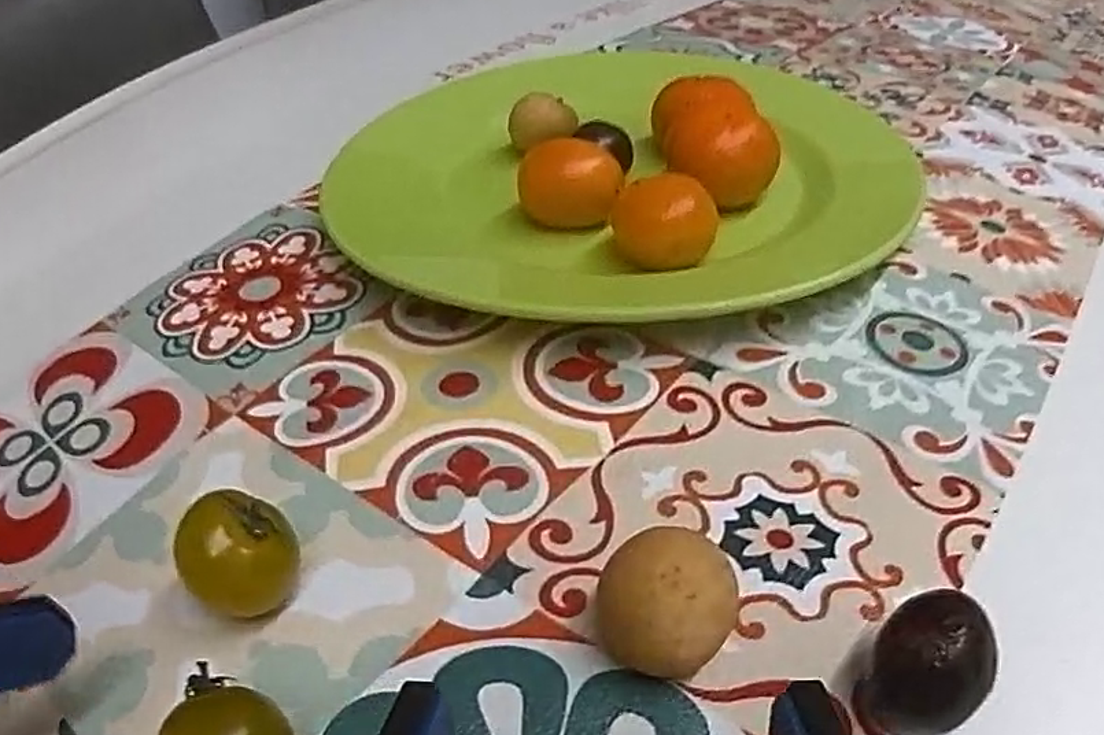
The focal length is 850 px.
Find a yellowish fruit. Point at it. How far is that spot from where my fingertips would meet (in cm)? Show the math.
Where the fingertips would meet: at (619, 706), depth ≈ 12.9 cm
Yellowish fruit: at (664, 609), depth ≈ 15.7 cm
Ahead = object depth - fingertip depth = 15.7 - 12.9 = 2.8 cm
Right of the fingertips ≈ 0.9 cm
Down from the fingertips ≈ -1.1 cm
Total distance = sqrt(ahead^2 + right^2 + down^2) = sqrt(2.8^2 + 0.9^2 + (-1.1)^2) = 3.1 cm
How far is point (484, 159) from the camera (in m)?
0.327
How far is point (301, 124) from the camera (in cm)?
38.8
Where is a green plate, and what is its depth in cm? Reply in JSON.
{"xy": [420, 200], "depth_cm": 29.4}
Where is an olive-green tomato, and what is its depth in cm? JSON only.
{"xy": [237, 554], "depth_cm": 16.7}
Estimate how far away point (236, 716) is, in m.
0.139
